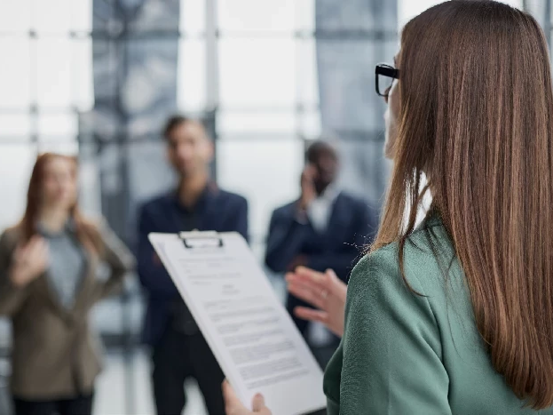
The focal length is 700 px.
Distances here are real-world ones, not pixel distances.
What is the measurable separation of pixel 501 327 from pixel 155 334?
2.39 meters

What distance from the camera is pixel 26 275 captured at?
10.4 ft

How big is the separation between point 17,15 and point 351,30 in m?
2.76

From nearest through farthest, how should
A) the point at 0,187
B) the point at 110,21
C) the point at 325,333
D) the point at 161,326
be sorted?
the point at 161,326
the point at 325,333
the point at 110,21
the point at 0,187

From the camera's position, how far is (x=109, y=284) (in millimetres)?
3385

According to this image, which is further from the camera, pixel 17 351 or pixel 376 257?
pixel 17 351

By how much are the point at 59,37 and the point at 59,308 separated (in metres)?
3.21

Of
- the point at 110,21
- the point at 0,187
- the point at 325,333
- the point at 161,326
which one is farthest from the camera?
the point at 0,187

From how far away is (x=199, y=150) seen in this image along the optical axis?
3377mm

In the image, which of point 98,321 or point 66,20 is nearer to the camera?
point 66,20

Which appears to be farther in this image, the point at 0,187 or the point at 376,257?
the point at 0,187

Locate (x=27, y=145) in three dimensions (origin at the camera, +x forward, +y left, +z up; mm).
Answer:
(6214, 2201, 550)

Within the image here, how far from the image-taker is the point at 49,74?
5.78 m

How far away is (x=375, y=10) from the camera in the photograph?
5605 mm

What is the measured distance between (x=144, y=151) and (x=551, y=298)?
4.77m

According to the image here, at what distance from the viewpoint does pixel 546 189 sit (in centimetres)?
91

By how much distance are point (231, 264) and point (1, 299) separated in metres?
2.06

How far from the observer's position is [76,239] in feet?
10.9

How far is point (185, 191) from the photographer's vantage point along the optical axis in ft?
11.0

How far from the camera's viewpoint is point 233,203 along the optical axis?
3.26 m

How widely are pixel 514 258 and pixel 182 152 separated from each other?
8.59 feet

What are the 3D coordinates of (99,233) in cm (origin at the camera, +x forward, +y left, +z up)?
(338, 85, -12)

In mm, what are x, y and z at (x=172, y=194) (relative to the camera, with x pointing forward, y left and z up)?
(3367, 497, 64)
